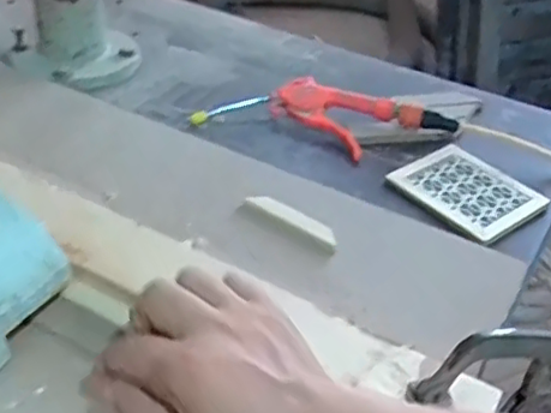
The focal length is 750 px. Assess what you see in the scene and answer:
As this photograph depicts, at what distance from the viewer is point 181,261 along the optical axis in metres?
0.56

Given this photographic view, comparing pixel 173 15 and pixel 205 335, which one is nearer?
pixel 205 335

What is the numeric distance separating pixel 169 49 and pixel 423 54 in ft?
5.39

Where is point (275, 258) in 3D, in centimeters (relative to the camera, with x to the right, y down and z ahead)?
(0.0, 4.2, 60.3)

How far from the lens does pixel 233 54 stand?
90.3 cm

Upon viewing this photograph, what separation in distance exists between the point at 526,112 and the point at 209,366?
0.58 meters

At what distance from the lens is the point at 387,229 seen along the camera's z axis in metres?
0.62

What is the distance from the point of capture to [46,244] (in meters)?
0.50

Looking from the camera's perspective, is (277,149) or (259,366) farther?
(277,149)

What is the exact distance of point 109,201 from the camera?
2.113 ft

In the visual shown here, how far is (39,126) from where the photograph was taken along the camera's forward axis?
704 millimetres

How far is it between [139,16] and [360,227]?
48.7 centimetres

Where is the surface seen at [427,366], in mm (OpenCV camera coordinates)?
(100, 105, 487)

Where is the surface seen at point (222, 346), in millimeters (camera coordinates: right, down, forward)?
(-27, 73, 391)

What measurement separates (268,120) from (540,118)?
309 mm

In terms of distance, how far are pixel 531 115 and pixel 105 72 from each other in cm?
47.4

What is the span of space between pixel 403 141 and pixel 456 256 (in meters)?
0.20

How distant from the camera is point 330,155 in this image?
2.453 ft

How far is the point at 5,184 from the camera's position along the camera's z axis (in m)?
0.62

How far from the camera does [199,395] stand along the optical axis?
0.38 meters

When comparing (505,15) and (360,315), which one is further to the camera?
(505,15)

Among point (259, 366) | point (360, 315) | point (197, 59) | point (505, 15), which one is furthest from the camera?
point (505, 15)

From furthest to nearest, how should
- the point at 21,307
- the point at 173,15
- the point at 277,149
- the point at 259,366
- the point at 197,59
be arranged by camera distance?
the point at 173,15 → the point at 197,59 → the point at 277,149 → the point at 21,307 → the point at 259,366
